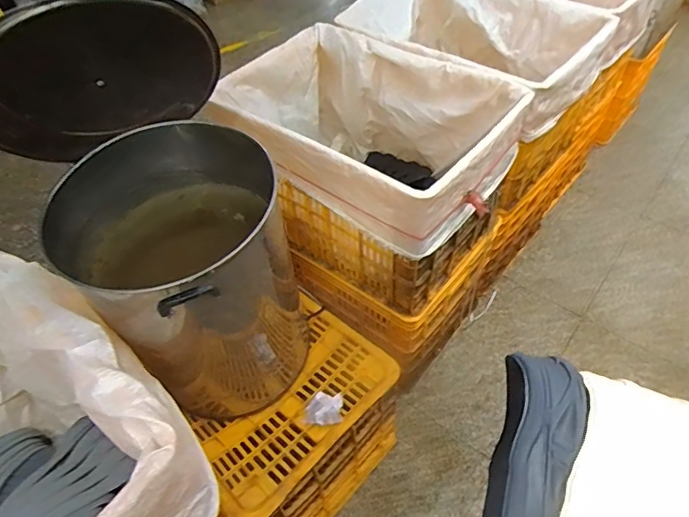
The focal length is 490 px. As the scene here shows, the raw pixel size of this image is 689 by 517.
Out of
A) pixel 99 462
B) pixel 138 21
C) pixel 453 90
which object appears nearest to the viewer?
pixel 138 21

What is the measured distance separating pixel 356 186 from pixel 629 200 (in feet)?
5.19

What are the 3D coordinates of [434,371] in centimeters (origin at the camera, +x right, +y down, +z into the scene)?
(28.6, 36.0, 156.4)

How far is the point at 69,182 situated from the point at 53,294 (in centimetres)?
21.2

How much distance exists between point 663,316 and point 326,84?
1.37 metres

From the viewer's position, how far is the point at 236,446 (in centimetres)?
107.8

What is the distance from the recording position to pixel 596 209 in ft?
6.71

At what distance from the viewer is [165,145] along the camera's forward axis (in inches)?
37.86

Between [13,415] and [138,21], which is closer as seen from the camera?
[138,21]

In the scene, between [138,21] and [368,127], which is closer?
[138,21]

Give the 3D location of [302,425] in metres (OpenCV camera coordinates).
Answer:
(-0.091, 0.365, 1.072)

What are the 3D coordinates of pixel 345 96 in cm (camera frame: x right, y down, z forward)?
(0.3, -47.4, 143.7)

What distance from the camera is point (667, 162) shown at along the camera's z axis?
222.5 centimetres

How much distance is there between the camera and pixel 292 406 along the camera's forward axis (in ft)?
3.76

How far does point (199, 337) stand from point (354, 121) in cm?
75.7

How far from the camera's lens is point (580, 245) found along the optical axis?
1.91 m

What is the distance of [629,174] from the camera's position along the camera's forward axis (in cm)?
219.5

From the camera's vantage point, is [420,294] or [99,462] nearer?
[99,462]

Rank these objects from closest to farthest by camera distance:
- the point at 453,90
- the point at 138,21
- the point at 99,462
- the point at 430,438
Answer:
the point at 138,21 < the point at 99,462 < the point at 453,90 < the point at 430,438

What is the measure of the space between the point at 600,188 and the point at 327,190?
1.56 meters

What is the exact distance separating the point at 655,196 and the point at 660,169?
0.657 ft

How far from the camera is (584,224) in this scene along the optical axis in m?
1.99

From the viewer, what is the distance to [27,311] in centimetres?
77.0
